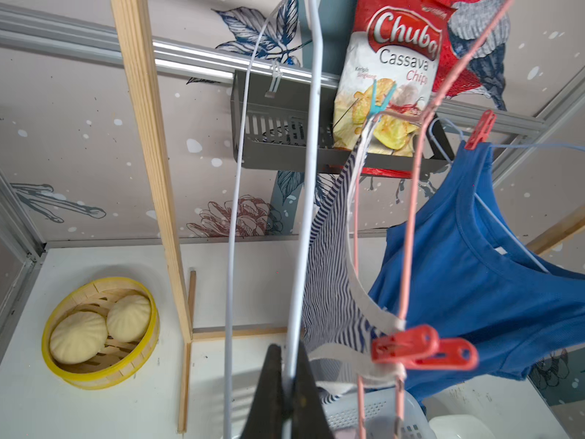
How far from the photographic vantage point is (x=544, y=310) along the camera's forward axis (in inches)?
12.33

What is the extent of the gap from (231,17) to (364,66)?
0.218 m

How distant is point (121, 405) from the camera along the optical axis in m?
0.396

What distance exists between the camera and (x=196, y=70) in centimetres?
35.4

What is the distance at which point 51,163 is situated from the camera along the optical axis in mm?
435

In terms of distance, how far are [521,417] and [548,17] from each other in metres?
0.787

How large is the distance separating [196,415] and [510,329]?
492mm

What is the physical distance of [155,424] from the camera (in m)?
0.395

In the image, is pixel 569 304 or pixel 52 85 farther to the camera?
pixel 52 85

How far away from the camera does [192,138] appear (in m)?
0.491

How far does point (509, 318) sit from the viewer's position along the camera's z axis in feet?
1.122

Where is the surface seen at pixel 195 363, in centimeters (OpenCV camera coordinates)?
(-18.6, 25.6, 46.4)

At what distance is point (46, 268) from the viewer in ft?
1.599

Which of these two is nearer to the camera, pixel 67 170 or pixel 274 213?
pixel 67 170

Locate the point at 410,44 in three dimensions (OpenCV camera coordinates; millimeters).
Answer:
(182, -255, 388)

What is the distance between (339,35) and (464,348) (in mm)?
468

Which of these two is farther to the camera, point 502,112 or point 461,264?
point 502,112
